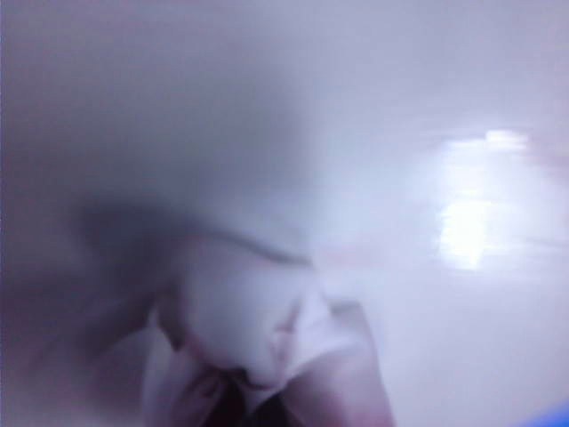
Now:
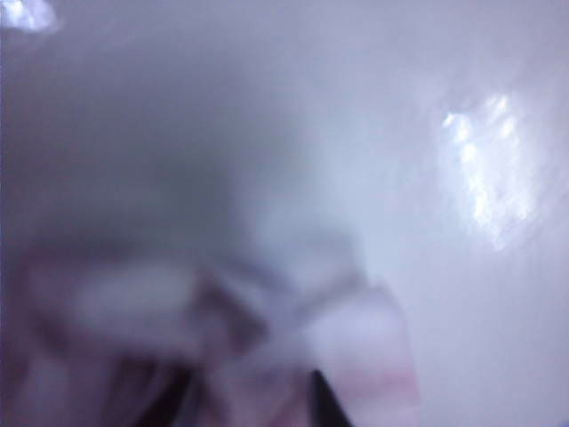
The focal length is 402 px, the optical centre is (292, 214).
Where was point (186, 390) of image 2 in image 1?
on the gripper
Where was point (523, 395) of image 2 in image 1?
out of view
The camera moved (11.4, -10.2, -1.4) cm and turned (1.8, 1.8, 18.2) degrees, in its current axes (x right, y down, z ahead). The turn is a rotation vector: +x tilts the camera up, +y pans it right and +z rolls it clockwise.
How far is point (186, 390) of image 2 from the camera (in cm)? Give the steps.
In image 1: it moves with the camera, so can't triangulate
Depth: about 8.7 cm
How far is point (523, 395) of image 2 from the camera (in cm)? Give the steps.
In image 1: out of view, so can't triangulate
Depth: about 17.5 cm
